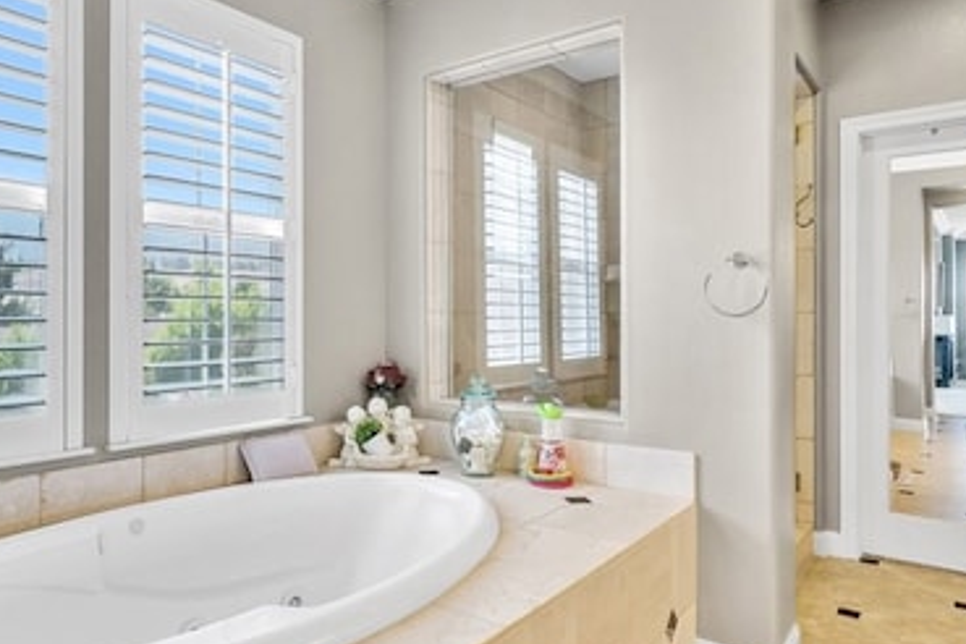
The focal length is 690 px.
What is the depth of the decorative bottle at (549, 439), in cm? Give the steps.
Opposite edges: (549, 401), (549, 487)
Actual size ≈ 30.2 cm
Size in the image = 487 - 401 = 86 px
Depth = focal length * actual size / size in the image = 690 * 30.2 / 86 = 242.3 cm
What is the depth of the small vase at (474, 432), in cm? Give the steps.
Opposite edges: (477, 376), (477, 476)
Actual size ≈ 37.2 cm
Size in the image = 476 - 376 = 100 px
Depth = focal length * actual size / size in the image = 690 * 37.2 / 100 = 256.7 cm
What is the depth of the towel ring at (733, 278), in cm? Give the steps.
Opposite edges: (735, 250), (735, 319)
Actual size ≈ 21.2 cm
Size in the image = 319 - 250 = 69 px
Depth = focal length * actual size / size in the image = 690 * 21.2 / 69 = 212.0 cm
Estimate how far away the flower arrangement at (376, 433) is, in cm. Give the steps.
Opposite edges: (335, 431), (419, 431)
Actual size ≈ 33.3 cm
Size in the image = 419 - 335 = 84 px
Depth = focal length * actual size / size in the image = 690 * 33.3 / 84 = 273.5 cm
